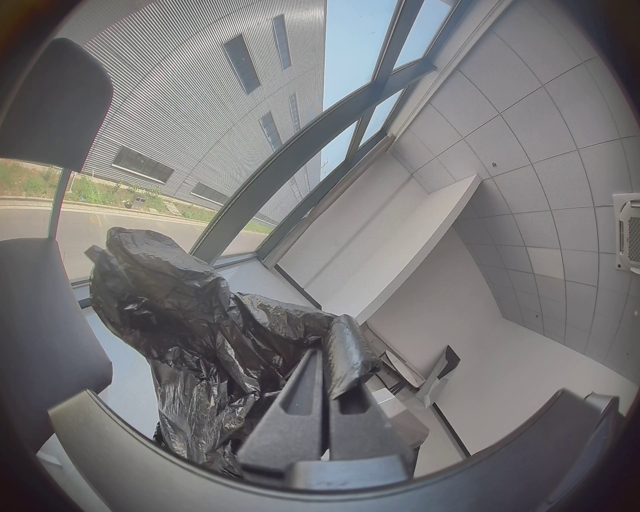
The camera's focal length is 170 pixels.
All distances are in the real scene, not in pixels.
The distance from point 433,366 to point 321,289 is 2.70 meters.
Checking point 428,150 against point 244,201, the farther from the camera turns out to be point 428,150.
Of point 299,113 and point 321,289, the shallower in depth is point 299,113.
